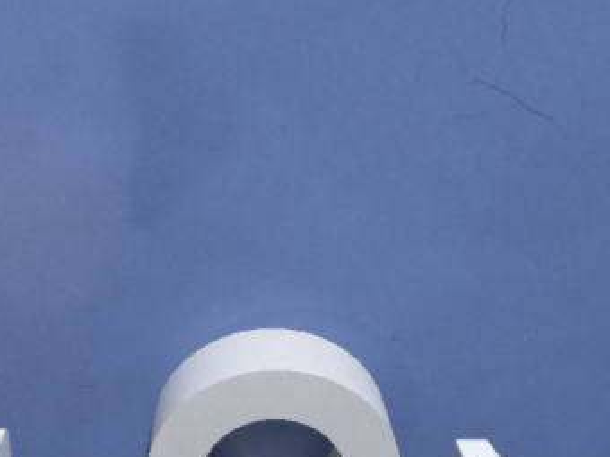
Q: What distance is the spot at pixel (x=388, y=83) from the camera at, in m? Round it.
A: 0.18 meters
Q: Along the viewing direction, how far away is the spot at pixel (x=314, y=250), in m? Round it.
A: 0.19 meters
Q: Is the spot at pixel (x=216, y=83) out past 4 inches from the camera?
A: yes
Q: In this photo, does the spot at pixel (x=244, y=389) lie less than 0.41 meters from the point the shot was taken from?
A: yes
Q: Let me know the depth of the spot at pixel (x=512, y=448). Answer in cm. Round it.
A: 21 centimeters
